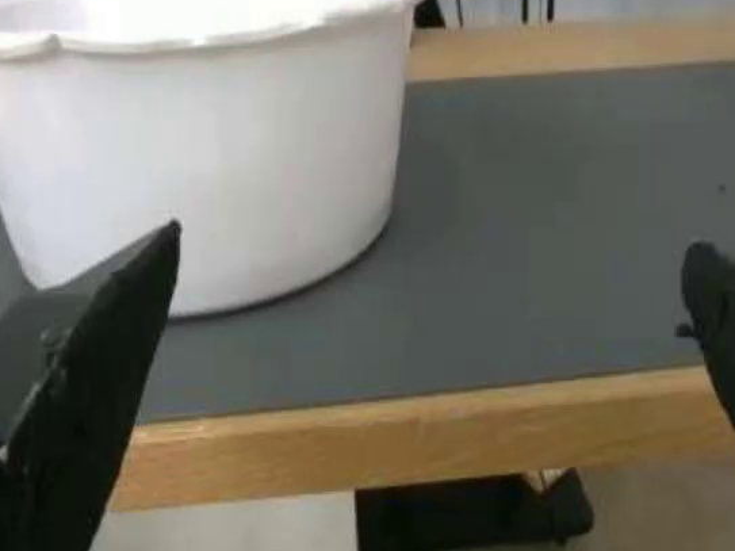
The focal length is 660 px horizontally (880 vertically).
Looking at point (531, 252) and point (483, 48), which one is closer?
point (531, 252)

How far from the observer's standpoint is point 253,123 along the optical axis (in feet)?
0.855

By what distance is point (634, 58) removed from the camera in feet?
2.087

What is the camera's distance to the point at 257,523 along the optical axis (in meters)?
1.110

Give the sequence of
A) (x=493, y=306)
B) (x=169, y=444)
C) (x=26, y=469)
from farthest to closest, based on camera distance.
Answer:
(x=493, y=306) → (x=169, y=444) → (x=26, y=469)

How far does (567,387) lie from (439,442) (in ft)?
0.170

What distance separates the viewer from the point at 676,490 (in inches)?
52.63

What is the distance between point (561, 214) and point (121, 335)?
0.290 m

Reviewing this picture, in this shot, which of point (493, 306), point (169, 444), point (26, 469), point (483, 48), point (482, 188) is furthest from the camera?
point (483, 48)

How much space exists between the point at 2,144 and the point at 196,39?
0.315 feet

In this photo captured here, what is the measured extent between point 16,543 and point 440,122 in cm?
44.2

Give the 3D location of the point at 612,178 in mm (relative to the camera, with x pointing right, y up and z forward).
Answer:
(149, 45, 394)

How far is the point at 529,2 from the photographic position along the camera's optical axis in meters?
2.958

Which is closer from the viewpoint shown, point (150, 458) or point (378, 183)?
point (150, 458)

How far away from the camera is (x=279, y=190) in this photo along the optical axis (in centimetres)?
27.9

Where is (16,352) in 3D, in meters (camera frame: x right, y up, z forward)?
(-0.050, -0.008, 0.093)

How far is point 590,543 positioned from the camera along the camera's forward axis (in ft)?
4.103

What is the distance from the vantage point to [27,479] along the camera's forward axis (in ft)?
0.276

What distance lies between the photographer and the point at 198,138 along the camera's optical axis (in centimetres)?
25.5

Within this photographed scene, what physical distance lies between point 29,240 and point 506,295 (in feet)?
0.700

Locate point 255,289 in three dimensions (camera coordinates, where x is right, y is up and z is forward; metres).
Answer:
(-0.050, -0.004, 0.294)

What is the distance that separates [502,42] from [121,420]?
0.694 metres

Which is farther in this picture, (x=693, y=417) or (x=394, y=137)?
(x=394, y=137)
